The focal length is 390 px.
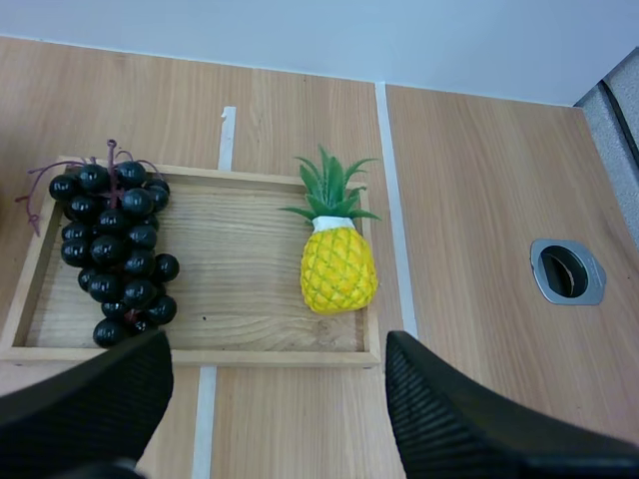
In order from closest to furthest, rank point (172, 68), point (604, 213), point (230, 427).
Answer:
1. point (230, 427)
2. point (172, 68)
3. point (604, 213)

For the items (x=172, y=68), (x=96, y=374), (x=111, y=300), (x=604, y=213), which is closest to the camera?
(x=96, y=374)

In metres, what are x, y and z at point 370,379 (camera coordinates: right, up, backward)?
(0.039, -0.110, -0.311)

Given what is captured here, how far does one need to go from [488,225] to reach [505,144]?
115mm

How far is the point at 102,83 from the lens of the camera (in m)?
0.375

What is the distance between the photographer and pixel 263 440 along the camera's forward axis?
0.279 metres

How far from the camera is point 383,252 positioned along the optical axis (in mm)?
358

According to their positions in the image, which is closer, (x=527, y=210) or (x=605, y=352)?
(x=605, y=352)

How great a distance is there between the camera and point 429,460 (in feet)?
0.261

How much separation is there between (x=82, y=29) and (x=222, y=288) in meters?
0.296

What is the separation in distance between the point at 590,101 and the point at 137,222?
0.539 metres

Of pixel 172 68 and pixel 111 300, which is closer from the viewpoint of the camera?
pixel 111 300

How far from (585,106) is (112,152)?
21.42 inches

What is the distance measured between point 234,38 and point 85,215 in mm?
231

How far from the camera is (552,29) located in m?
0.386

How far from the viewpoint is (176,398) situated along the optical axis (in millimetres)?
279

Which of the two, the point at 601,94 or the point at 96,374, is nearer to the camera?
the point at 96,374

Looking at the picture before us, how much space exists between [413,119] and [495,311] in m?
0.223

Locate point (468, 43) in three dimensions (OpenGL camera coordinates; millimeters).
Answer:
(152, 208, -398)

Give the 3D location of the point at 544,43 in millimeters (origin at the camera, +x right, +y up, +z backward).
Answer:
(233, 210, -401)

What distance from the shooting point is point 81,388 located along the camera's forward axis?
2.96 inches

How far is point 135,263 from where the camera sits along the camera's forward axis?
0.844ft

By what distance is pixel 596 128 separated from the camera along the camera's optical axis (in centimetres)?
47.2
